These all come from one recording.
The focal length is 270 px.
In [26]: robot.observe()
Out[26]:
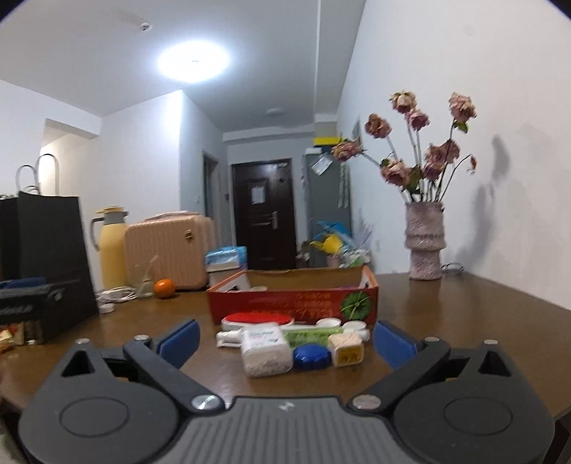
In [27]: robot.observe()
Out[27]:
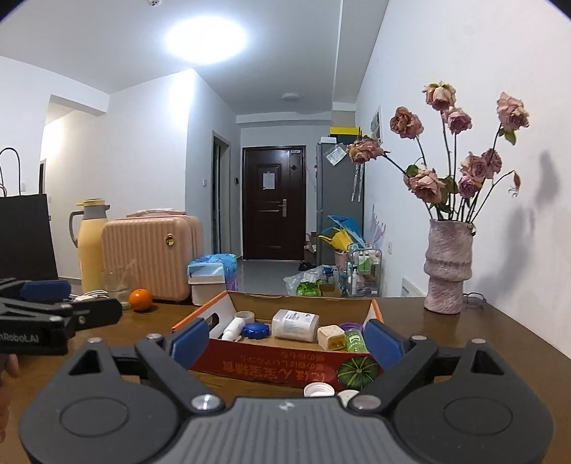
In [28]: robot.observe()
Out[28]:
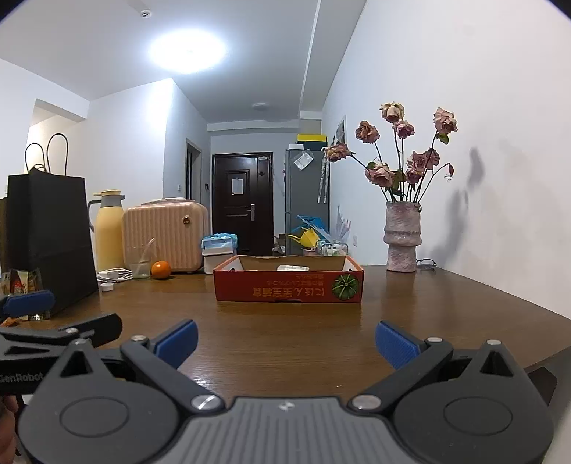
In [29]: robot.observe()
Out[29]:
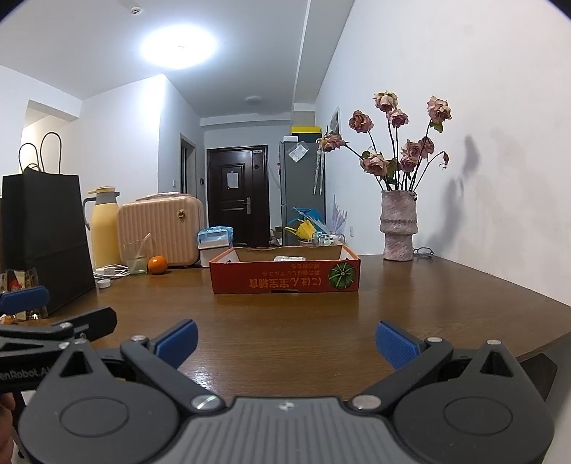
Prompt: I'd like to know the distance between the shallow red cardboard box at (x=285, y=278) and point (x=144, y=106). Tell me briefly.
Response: Approximately 3.30m.

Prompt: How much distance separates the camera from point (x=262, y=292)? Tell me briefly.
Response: Close to 0.58m.

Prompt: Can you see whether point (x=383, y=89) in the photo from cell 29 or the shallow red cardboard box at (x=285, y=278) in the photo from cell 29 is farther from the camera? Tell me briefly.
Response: Probably point (x=383, y=89) in the photo from cell 29.

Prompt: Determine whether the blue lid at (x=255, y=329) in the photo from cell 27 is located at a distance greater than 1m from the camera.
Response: no

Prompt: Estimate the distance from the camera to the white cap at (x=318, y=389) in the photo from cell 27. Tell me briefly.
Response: 0.32m from the camera.

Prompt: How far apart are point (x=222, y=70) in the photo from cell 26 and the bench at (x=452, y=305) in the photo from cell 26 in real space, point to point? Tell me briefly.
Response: Roughly 3.18m.

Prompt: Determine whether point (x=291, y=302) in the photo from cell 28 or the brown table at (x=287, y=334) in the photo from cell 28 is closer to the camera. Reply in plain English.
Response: Going with the brown table at (x=287, y=334) in the photo from cell 28.

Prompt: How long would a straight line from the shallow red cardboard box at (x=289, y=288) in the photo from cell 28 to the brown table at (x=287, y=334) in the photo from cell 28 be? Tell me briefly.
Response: Estimated: 0.16m.

